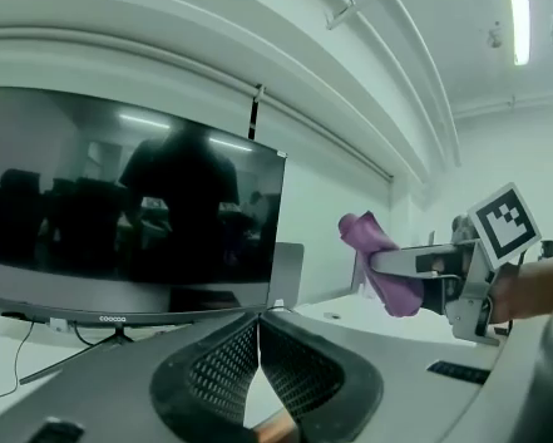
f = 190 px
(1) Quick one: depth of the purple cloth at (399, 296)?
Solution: 20.3 centimetres
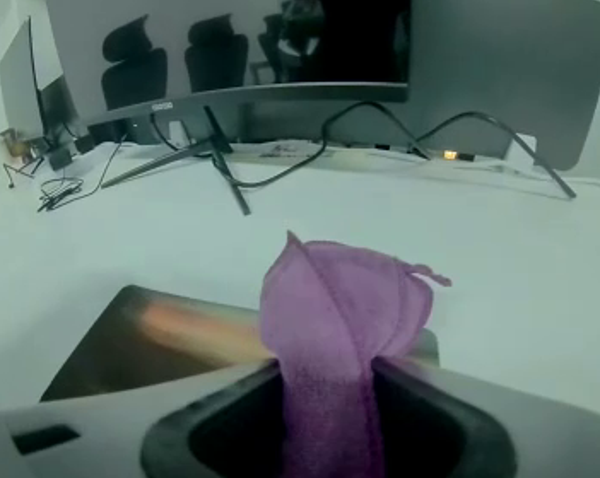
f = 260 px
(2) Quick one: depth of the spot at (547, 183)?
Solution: 25.0 centimetres
